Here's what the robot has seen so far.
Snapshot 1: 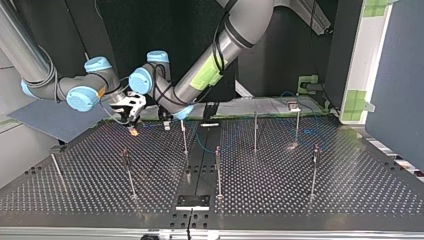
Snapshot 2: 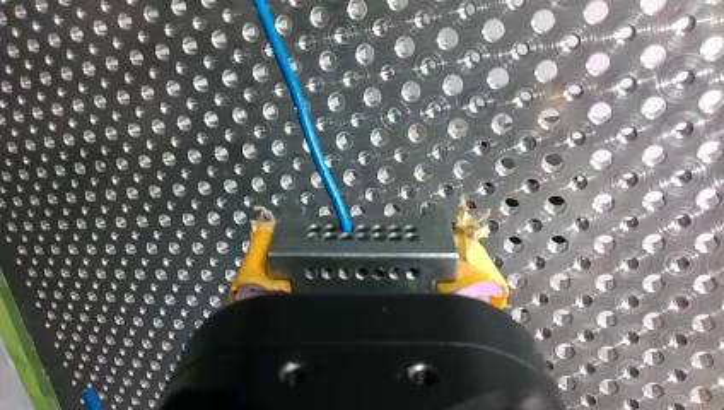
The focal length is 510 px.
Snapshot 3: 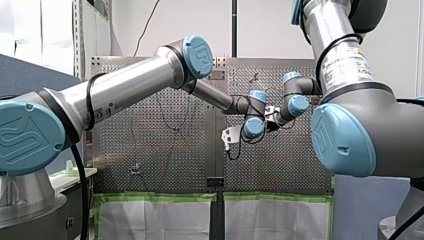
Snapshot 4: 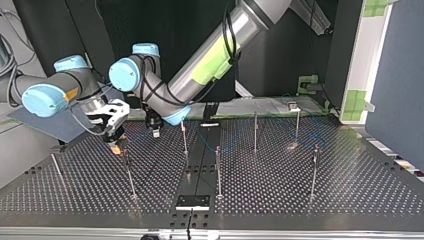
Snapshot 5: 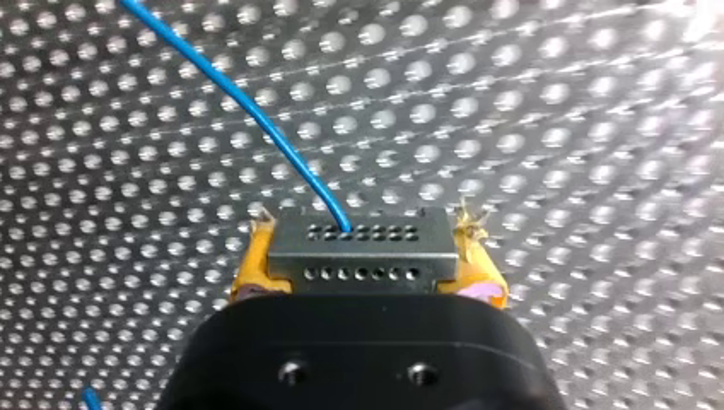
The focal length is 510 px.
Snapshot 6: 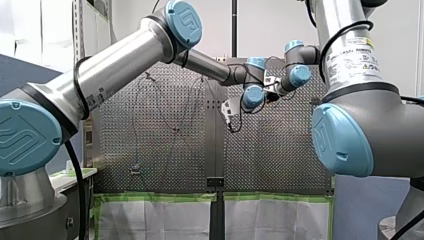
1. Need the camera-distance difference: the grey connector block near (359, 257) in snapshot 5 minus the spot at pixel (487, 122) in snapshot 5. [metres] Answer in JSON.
{"estimate_m": -0.128}
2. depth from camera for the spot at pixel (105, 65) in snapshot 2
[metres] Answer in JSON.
{"estimate_m": 0.308}
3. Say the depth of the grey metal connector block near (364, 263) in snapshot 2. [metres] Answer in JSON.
{"estimate_m": 0.116}
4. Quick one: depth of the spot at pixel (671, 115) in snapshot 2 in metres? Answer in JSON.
{"estimate_m": 0.207}
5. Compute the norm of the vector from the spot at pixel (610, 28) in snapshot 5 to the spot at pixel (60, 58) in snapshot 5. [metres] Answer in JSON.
{"estimate_m": 0.285}
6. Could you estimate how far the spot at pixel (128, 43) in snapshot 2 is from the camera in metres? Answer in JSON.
{"estimate_m": 0.295}
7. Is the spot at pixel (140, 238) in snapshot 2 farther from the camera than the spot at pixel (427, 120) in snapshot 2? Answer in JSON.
{"estimate": true}
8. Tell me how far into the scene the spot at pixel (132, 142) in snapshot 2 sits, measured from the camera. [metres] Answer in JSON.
{"estimate_m": 0.323}
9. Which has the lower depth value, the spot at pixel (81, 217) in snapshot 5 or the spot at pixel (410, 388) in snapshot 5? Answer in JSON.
{"estimate": "spot at pixel (410, 388) in snapshot 5"}
